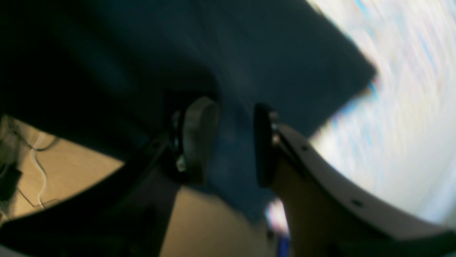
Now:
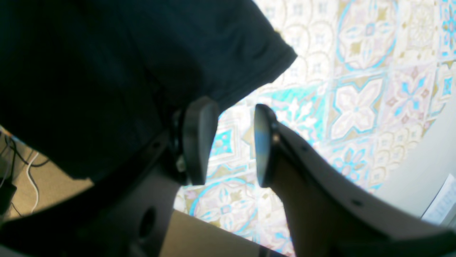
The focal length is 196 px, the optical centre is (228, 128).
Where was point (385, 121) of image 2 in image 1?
[403, 99]
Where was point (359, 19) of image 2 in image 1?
out of view
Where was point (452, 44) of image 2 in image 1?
out of view
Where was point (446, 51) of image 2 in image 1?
out of view
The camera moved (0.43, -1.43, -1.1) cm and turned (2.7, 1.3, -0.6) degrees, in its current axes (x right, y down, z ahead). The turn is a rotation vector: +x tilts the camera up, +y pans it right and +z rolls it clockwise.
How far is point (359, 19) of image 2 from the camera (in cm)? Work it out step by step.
Same point in image 1: out of view, so can't triangulate
Depth ≈ 20.7 cm
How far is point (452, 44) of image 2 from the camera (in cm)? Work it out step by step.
Same point in image 1: out of view, so can't triangulate
Depth ≈ 26.1 cm
